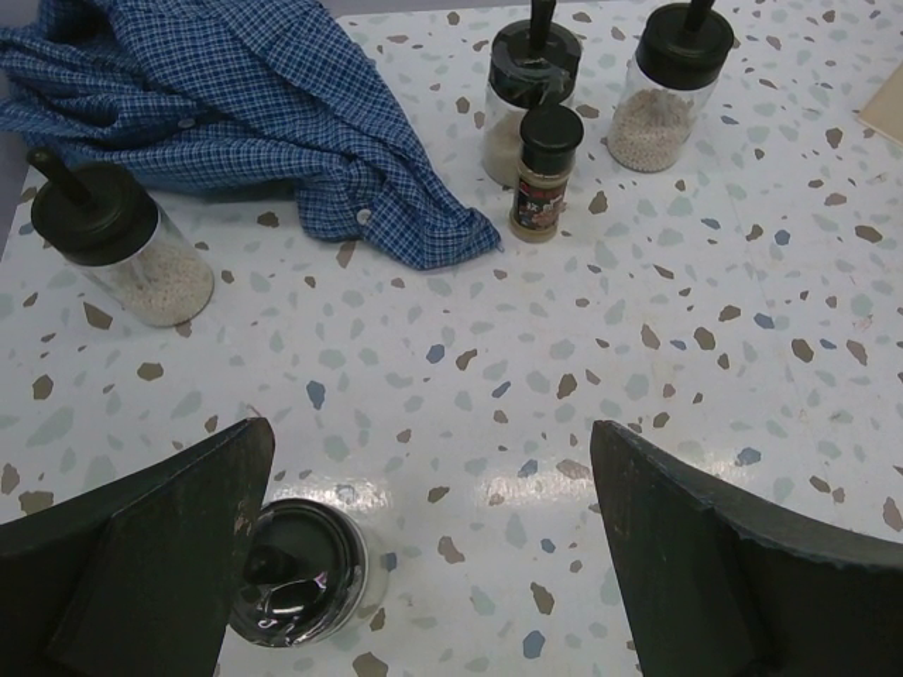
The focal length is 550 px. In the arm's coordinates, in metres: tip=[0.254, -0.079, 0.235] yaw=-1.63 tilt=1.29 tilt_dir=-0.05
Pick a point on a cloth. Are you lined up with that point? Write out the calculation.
Cloth: pixel (205, 95)
Going straight down, the gripper lands at: (449, 533)
Error right in the image ≈ -0.184 m
Error up in the image ≈ 0.306 m
Image right, in the arm's axes = (cos(yaw), sin(yaw)) = (cos(-1.63), sin(-1.63)) = (-0.059, -0.998)
Image up, in the arm's axes = (-sin(yaw), cos(yaw)) = (0.998, -0.059)
Move = error right · image right + error up · image up = -0.184 · (-0.059, -0.998) + 0.306 · (0.998, -0.059) = (0.316, 0.166) m
Goal = tip + move = (0.254, -0.079) + (0.316, 0.166) = (0.570, 0.087) m
Distance to move = √(0.316² + 0.166²) = 0.357 m
Lined up (within 0.02 m)? 0.357 ≥ 0.02, so no
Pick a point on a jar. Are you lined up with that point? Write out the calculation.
Jar: pixel (92, 210)
Going straight down, the gripper lands at: (449, 533)
Error right in the image ≈ -0.206 m
Error up in the image ≈ 0.165 m
Image right, in the arm's axes = (cos(yaw), sin(yaw)) = (cos(-1.63), sin(-1.63)) = (-0.059, -0.998)
Image up, in the arm's axes = (-sin(yaw), cos(yaw)) = (0.998, -0.059)
Move = error right · image right + error up · image up = -0.206 · (-0.059, -0.998) + 0.165 · (0.998, -0.059) = (0.177, 0.196) m
Goal = tip + move = (0.254, -0.079) + (0.177, 0.196) = (0.431, 0.117) m
Distance to move = √(0.177² + 0.196²) = 0.264 m
Lined up (within 0.02 m)? 0.264 ≥ 0.02, so no
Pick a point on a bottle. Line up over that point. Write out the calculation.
Bottle: pixel (687, 38)
Going straight down, the gripper lands at: (449, 533)
Error right in the image ≈ 0.164 m
Error up in the image ≈ 0.307 m
Image right, in the arm's axes = (cos(yaw), sin(yaw)) = (cos(-1.63), sin(-1.63)) = (-0.059, -0.998)
Image up, in the arm's axes = (-sin(yaw), cos(yaw)) = (0.998, -0.059)
Move = error right · image right + error up · image up = 0.164 · (-0.059, -0.998) + 0.307 · (0.998, -0.059) = (0.297, -0.182) m
Goal = tip + move = (0.254, -0.079) + (0.297, -0.182) = (0.551, -0.261) m
Distance to move = √(0.297² + (-0.182)²) = 0.348 m
Lined up before moving (within 0.02 m)? 0.348 ≥ 0.02, so no
